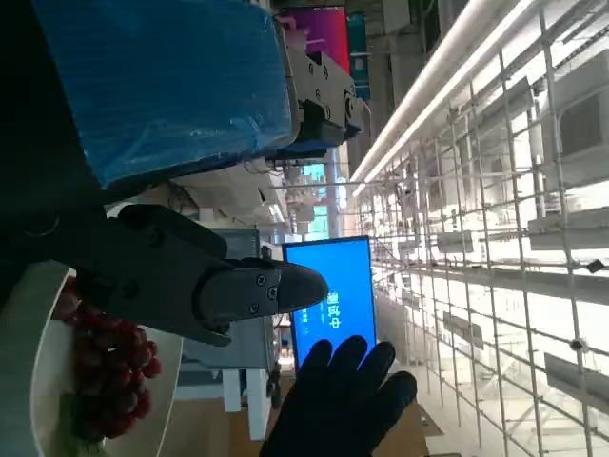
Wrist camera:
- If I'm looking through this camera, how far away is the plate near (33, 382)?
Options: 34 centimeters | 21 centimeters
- 21 centimeters
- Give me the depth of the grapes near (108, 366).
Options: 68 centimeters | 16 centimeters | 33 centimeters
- 33 centimeters
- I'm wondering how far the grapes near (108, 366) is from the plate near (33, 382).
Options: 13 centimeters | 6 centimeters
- 13 centimeters
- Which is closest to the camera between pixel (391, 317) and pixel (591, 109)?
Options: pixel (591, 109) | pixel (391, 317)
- pixel (591, 109)
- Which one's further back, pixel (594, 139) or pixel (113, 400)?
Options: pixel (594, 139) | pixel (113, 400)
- pixel (594, 139)
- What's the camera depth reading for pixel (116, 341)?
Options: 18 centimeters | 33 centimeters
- 33 centimeters
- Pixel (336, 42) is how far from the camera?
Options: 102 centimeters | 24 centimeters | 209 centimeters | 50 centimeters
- 209 centimeters
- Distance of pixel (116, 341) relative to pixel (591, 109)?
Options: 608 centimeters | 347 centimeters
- 347 centimeters
